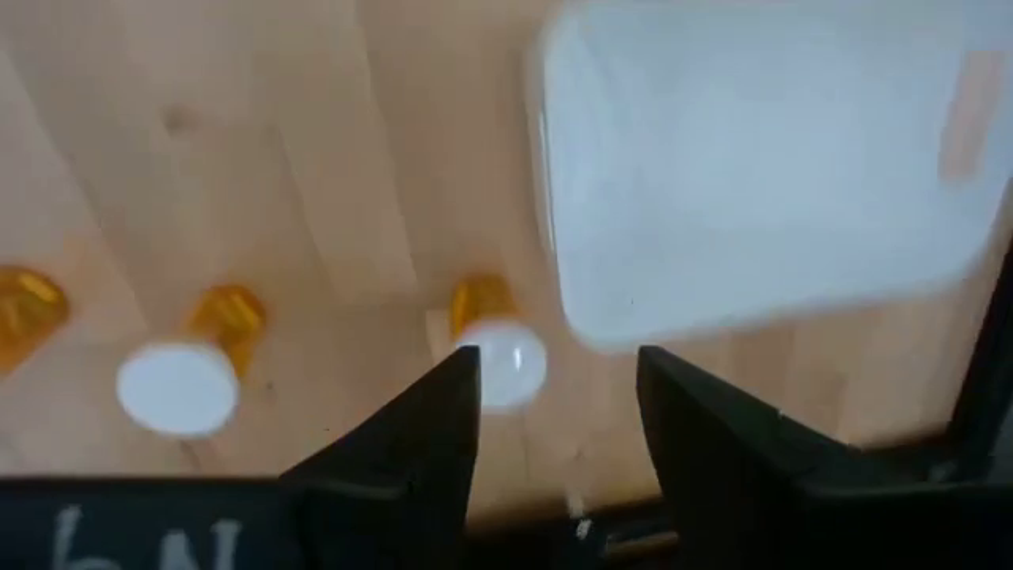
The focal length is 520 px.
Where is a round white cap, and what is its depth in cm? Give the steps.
Pixel: (515, 363)
Opposite edges: (491, 321), (524, 402)
Span in pixels = sqrt((524 - 491)**2 + (402 - 321)**2) = 87 px
Physical span ~ 4.2 cm
Depth = focal length * physical span / span in pixels = 520 * 4.2 / 87 = 25.1 cm
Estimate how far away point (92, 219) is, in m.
0.235
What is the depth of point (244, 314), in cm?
24.6
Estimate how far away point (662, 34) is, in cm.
24.2
